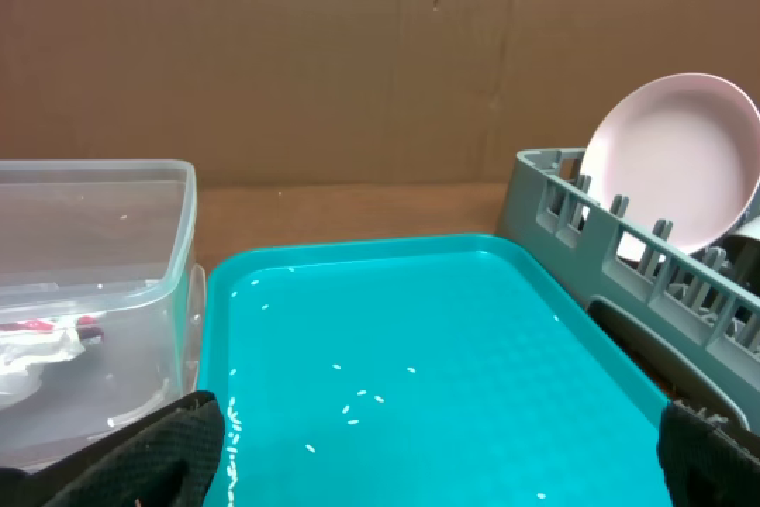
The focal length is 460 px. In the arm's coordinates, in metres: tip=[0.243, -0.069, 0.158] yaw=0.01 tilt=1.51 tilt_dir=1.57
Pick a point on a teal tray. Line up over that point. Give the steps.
Teal tray: pixel (434, 323)
Spot straight below the gripper: below the image
Error right in the image ≈ 0.015 m
Error up in the image ≈ 0.237 m
Image right, in the arm's axes = (cos(yaw), sin(yaw)) = (cos(0.01), sin(0.01)) = (1.000, 0.010)
Image up, in the arm's axes = (-sin(yaw), cos(yaw)) = (-0.010, 1.000)
Move = error right × image right + error up × image up = 0.015 × (1.000, 0.010) + 0.237 × (-0.010, 1.000) = (0.013, 0.237) m
New position = tip + move = (0.243, -0.069) + (0.013, 0.237) = (0.256, 0.168) m
Distance to move = √(0.013² + 0.237²) = 0.237 m
Lined up before the move (within 0.02 m)? 0.237 ≥ 0.02, so no
